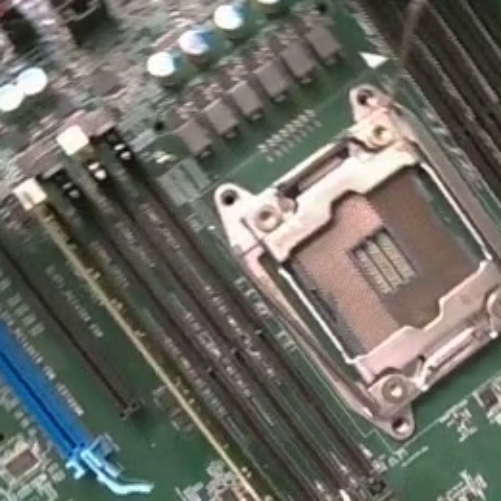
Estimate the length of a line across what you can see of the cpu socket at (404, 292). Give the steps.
Actual span ≈ 8.3 cm
Edges: (307, 161), (458, 364)
Span in pixels = sqrt((458 - 307)^2 + (364 - 161)^2) = 253 px
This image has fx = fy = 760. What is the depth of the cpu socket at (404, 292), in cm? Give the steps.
Depth = focal length * actual span / span in pixels = 760 * 8.3 / 253 = 24.9 cm
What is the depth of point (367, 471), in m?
0.249
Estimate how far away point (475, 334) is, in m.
0.252
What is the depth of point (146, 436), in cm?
25.0
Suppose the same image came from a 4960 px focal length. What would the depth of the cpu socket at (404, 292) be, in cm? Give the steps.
Depth = focal length * actual span / span in pixels = 4960 * 8.3 / 253 = 162.7 cm
